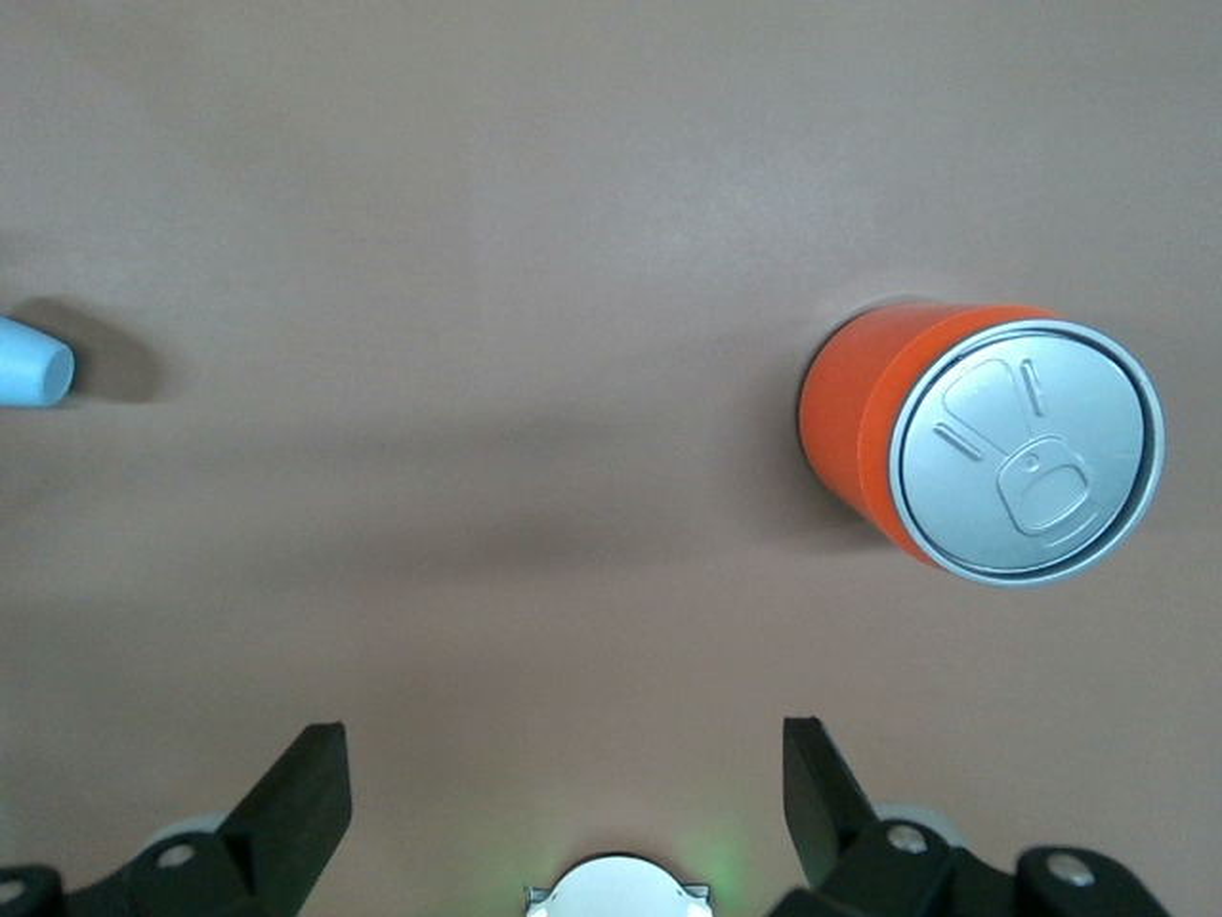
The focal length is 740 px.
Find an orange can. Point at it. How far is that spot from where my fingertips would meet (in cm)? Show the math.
Where the fingertips would meet: at (567, 730), depth ≈ 16.4 cm
Orange can: at (995, 434), depth ≈ 43.4 cm
Forward = object depth − fingertip depth = 43.4 − 16.4 = 27.0 cm
Right of the fingertips ≈ 23.5 cm
Down from the fingertips ≈ -7.6 cm
Total distance = √(forward² + right² + down²) = √(27.0² + 23.5² + (-7.6)²) = 36.6 cm
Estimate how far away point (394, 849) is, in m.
0.740
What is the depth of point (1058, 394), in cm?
42.9
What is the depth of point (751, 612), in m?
0.679
